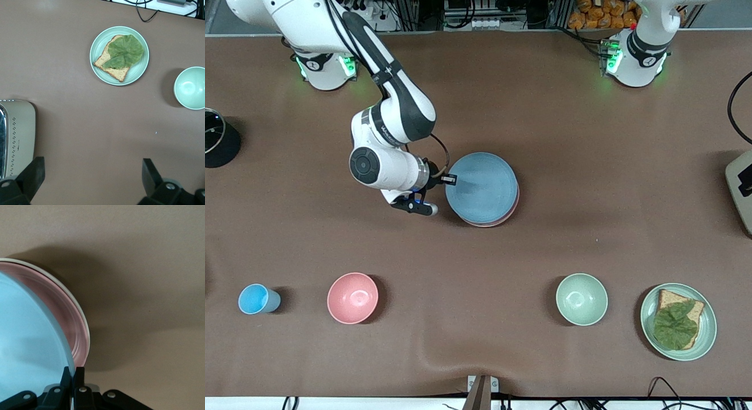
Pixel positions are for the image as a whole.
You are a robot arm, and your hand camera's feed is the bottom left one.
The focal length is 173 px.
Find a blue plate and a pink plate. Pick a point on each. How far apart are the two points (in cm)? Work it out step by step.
Blue plate: pixel (0, 343), depth ≈ 17.4 cm
Pink plate: pixel (62, 316), depth ≈ 18.9 cm
Offset in the image plane ≈ 6.7 cm
Depth offset = 18.9 - 17.4 = 1.5 cm
Straight-line distance = sqrt(offset in the image plane^2 + depth offset^2) = sqrt(6.7^2 + 1.5^2) = 6.9 cm
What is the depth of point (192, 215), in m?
0.151
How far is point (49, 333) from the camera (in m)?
0.154
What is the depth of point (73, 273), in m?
0.203
